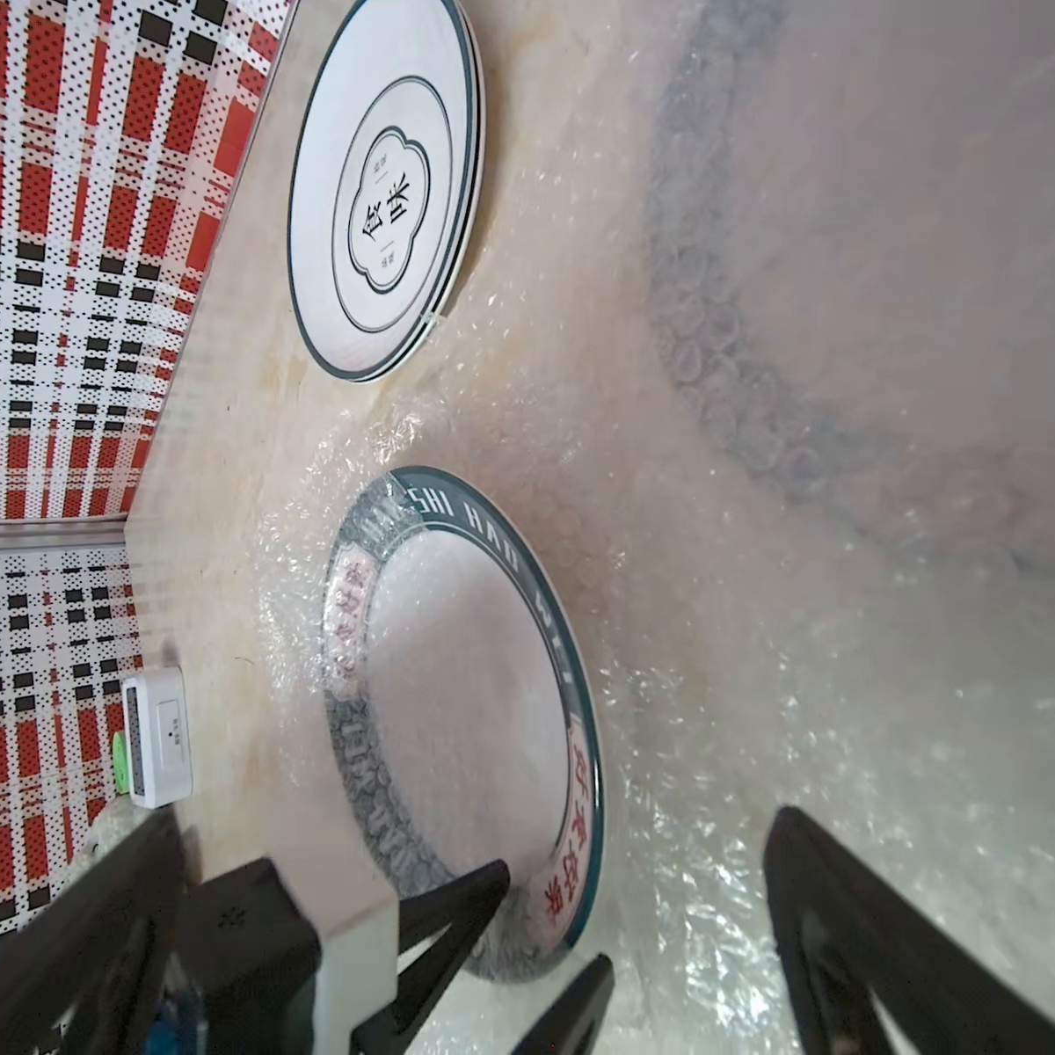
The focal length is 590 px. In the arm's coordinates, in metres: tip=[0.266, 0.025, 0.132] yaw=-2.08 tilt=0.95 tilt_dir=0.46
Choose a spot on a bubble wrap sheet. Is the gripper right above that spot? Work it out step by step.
Bubble wrap sheet: at (934, 613)
Going straight down, the gripper lands at: (772, 710)
Error right in the image ≈ 0.038 m
Error up in the image ≈ 0.030 m
Image right, in the arm's axes = (cos(yaw), sin(yaw)) = (cos(-2.08), sin(-2.08)) = (-0.487, -0.873)
Image up, in the arm's axes = (-sin(yaw), cos(yaw)) = (0.873, -0.487)
Move = error right × image right + error up × image up = 0.038 × (-0.487, -0.873) + 0.030 × (0.873, -0.487) = (0.008, -0.048) m
Target = tip + move = (0.266, 0.025) + (0.008, -0.048) = (0.274, -0.023) m
Distance to move = √(0.008² + (-0.048)²) = 0.049 m
Lined up (within 0.02 m)? 0.049 ≥ 0.02, so no
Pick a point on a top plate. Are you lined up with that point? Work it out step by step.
Top plate: at (389, 141)
Going straight down, the gripper lands at: (772, 710)
Error right in the image ≈ -0.180 m
Error up in the image ≈ 0.234 m
Image right, in the arm's axes = (cos(yaw), sin(yaw)) = (cos(-2.08), sin(-2.08)) = (-0.487, -0.873)
Image up, in the arm's axes = (-sin(yaw), cos(yaw)) = (0.873, -0.487)
Move = error right × image right + error up × image up = -0.180 × (-0.487, -0.873) + 0.234 × (0.873, -0.487) = (0.292, 0.043) m
Target = tip + move = (0.266, 0.025) + (0.292, 0.043) = (0.558, 0.068) m
Distance to move = √(0.292² + 0.043²) = 0.295 m
Lined up (within 0.02 m)? 0.295 ≥ 0.02, so no
